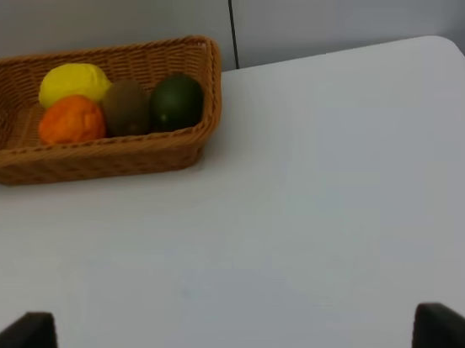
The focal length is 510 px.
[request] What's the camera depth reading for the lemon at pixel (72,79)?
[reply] It's about 563 mm away.
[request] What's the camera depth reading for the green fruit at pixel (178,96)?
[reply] It's about 527 mm away.
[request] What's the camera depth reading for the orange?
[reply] It's about 511 mm away.
